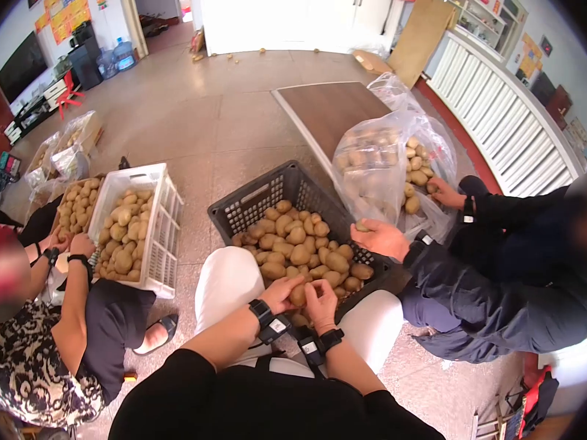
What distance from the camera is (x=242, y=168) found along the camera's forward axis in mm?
1103

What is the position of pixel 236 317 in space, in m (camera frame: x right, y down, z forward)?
(-0.106, 0.184, 0.390)

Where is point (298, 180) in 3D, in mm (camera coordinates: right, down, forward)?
(19, -142, 802)

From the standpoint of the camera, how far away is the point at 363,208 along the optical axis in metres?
0.675

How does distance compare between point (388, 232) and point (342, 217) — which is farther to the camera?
point (342, 217)

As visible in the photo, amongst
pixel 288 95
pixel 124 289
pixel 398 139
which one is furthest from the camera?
pixel 288 95

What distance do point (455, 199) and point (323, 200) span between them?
0.476 meters

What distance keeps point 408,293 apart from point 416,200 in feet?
1.246

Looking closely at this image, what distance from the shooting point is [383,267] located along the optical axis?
0.625 meters

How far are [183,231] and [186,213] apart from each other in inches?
3.37

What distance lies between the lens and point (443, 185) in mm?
672

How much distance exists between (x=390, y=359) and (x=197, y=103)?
189.0 centimetres

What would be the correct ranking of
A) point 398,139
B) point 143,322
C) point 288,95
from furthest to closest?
point 288,95 > point 398,139 > point 143,322

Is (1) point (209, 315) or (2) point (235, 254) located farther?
(2) point (235, 254)

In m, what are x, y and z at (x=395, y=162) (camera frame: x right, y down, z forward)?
(0.339, -0.191, 0.682)

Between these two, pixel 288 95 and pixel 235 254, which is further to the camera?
pixel 288 95

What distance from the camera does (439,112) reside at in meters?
1.638

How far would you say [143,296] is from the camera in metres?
0.491

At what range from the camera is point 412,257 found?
41.9 cm

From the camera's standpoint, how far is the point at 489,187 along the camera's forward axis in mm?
1264

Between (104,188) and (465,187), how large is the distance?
1429 millimetres

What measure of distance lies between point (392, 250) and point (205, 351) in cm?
41.3

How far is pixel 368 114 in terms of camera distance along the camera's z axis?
94.6cm
